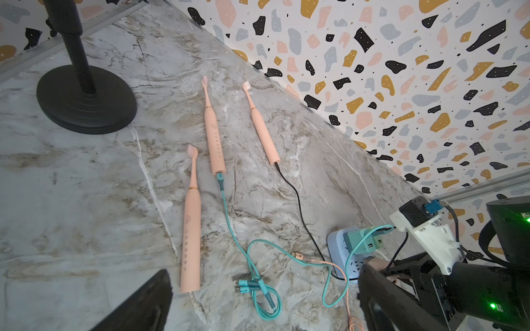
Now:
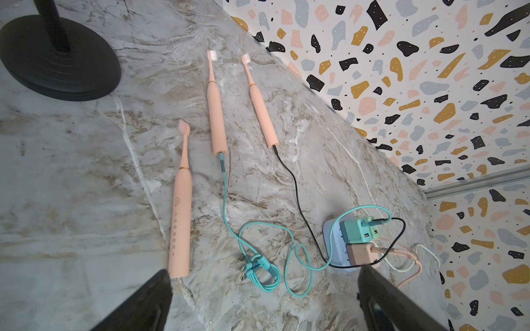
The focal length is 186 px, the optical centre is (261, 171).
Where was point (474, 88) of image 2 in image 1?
[465, 97]
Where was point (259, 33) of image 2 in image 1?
[258, 62]
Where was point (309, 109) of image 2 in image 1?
[307, 126]
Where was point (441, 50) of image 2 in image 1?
[428, 66]
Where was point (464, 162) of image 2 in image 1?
[467, 168]
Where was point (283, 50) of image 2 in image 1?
[280, 74]
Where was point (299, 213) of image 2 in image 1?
[303, 226]
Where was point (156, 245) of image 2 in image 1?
[169, 261]
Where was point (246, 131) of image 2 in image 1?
[249, 151]
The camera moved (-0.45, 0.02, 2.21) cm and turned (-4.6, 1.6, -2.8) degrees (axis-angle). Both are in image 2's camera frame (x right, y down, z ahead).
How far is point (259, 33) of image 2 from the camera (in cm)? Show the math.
In image 1: (258, 62)
Lens distortion: small, but non-square pixels can throw off triangulation
Depth by eye ≈ 50.4 cm
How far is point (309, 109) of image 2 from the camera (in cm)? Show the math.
In image 1: (307, 126)
Lens distortion: small
Without the rotation = (307, 126) rotated by (4.6, -1.6, 2.8) degrees = (305, 112)
Parallax in x = 305 - 309 = -4 px, too small to triangulate
Depth by eye ≈ 51.1 cm
